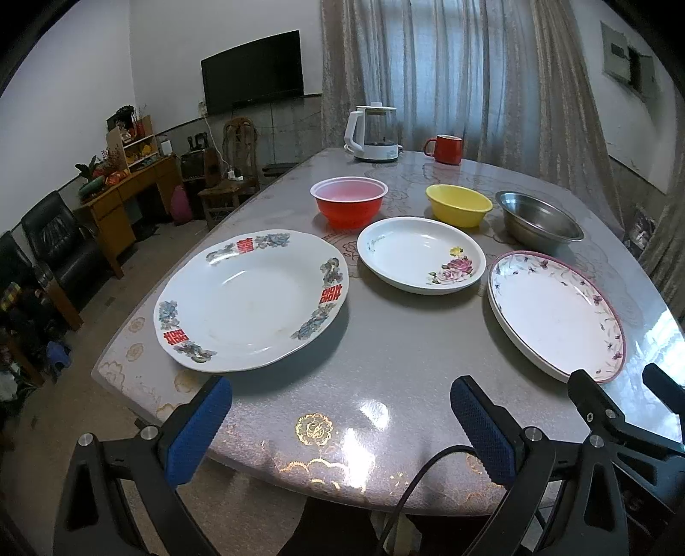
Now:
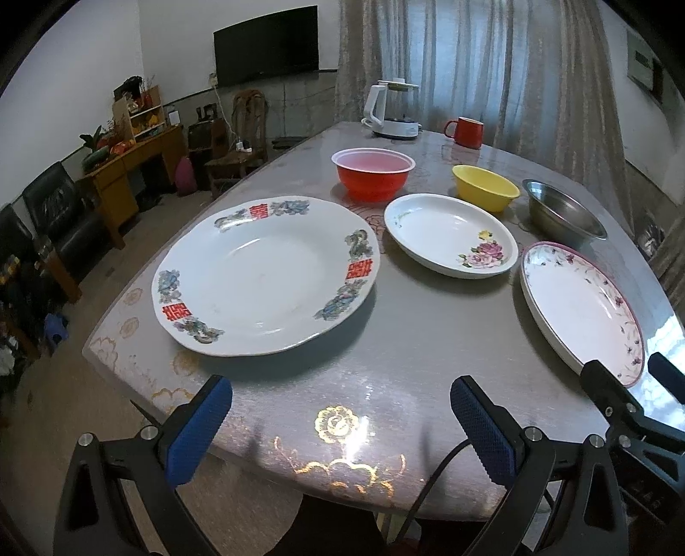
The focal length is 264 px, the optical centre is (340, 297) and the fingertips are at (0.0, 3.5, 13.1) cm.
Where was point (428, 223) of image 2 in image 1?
[400, 245]
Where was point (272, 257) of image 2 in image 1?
[258, 287]
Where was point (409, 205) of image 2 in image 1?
[382, 231]
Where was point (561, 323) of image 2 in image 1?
[531, 328]
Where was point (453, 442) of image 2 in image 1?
[430, 445]
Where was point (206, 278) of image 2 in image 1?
[201, 307]
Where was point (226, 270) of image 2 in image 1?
[218, 300]
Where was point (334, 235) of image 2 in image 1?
[310, 264]
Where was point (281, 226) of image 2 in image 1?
[264, 258]
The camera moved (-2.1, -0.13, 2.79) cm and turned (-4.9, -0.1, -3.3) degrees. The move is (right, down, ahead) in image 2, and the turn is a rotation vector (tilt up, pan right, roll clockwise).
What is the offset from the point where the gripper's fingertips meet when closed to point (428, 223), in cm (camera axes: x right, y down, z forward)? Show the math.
Match in image 1: (400, 245)
Lens distortion: too large to triangulate
Estimated depth ~ 29.2 cm
Right of the camera ~ 10.4 cm
Down from the camera ~ -8.8 cm
From the fingertips = (right, down, depth) - fingertips = (10.4, -8.8, 29.2) - (0.0, 3.5, 13.1) = (10.4, -12.3, 16.1) cm
Is that point where the fingertips would close? no
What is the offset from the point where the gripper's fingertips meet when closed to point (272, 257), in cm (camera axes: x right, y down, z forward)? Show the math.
Match in image 1: (258, 287)
Lens distortion: small
With the camera's turn undone = (258, 287) rotated by (4.9, 0.1, 3.3) degrees = (259, 260)
Parallax in x = 259 - 272 = -13 px
Pixels from centre = 259 - 340 = -81 px
Depth = (focal length * move right - pixels from centre * move ahead) / parallax = (264 * (-2.1) - (-81) * 2.79) / (-13) = (-554.4 - (-225.99)) / (-13) = -328.41 / (-13) = 25.3 cm
Right of the camera ~ -6.8 cm
Down from the camera ~ -4.0 cm
From the fingertips = (right, down, depth) - fingertips = (-6.8, -4.0, 25.3) - (0.0, 3.5, 13.1) = (-6.8, -7.5, 12.2) cm
Is that point where the fingertips would close? no
